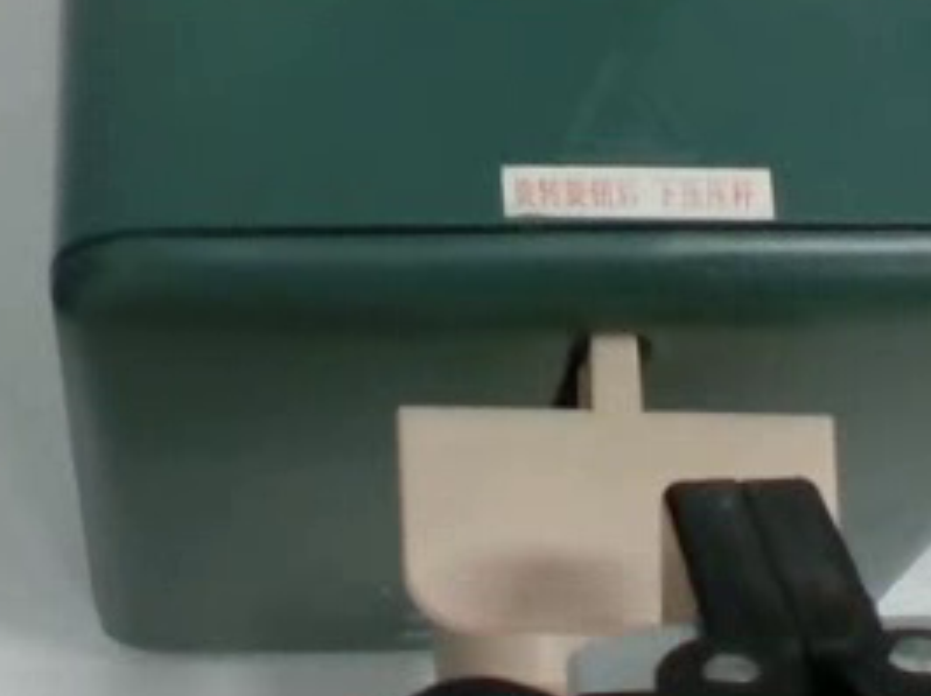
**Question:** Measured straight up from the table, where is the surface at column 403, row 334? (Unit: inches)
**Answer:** 5.8 inches.

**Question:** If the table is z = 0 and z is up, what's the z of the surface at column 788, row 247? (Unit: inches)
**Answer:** 6.1 inches.

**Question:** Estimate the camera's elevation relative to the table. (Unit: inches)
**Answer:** 14.2 inches.

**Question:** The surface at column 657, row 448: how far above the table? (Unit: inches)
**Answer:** 5.7 inches.

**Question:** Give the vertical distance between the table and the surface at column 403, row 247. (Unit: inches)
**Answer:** 6.1 inches.

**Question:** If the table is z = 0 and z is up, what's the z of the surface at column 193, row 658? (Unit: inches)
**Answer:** 0.0 inches.

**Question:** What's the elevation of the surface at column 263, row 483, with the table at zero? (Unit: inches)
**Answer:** 3.9 inches.

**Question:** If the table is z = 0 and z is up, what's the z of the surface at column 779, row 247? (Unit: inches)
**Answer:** 6.1 inches.

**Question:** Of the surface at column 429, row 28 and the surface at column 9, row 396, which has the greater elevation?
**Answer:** The surface at column 429, row 28.

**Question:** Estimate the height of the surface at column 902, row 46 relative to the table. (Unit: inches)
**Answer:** 6.2 inches.

